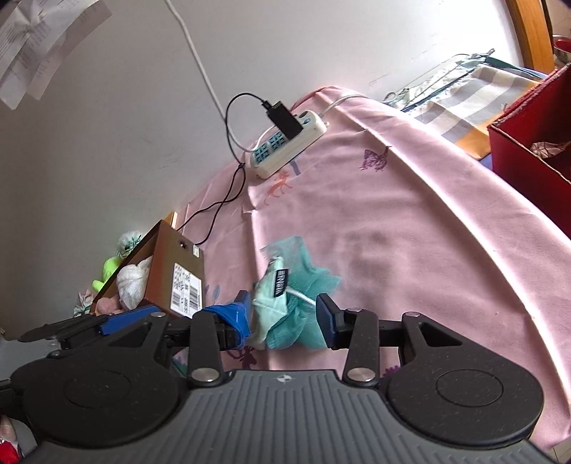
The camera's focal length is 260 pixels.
The estimated depth of the point at (267,94) from the camera is 24.8 inches.
From where the picture was taken, the point at (99,184) is about 25.5 inches away.
The estimated depth of the point at (297,48) from the camera is 22.3 inches.
